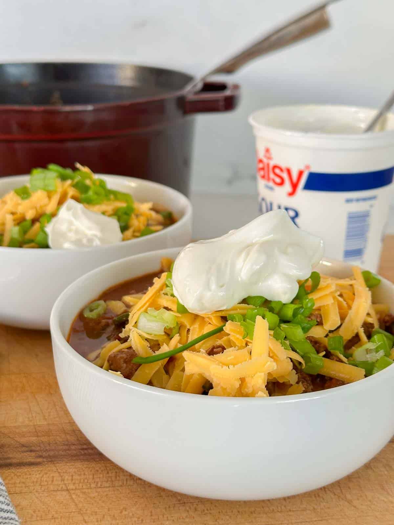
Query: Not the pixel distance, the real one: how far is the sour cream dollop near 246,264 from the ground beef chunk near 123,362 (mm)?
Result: 70
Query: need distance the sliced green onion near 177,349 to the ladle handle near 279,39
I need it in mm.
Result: 358
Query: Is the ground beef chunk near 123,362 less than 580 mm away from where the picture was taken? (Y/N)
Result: Y
